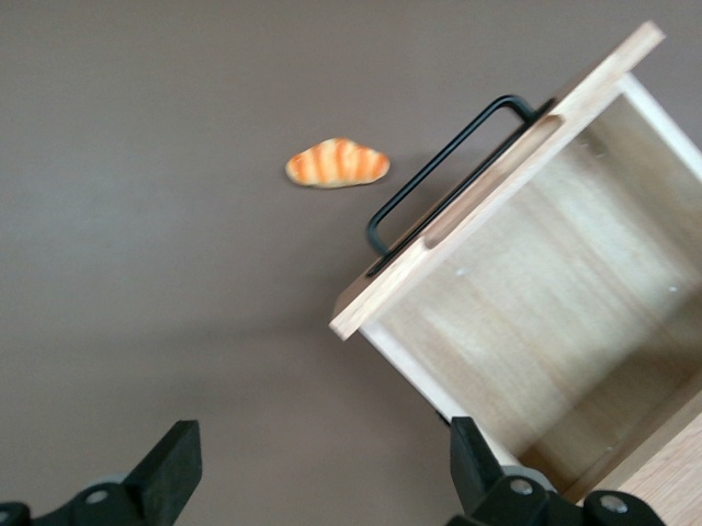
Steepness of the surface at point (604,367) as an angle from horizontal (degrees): 3 deg
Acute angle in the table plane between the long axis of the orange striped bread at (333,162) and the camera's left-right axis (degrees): 1 deg
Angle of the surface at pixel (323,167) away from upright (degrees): 79 deg
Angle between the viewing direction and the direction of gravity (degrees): 4 deg
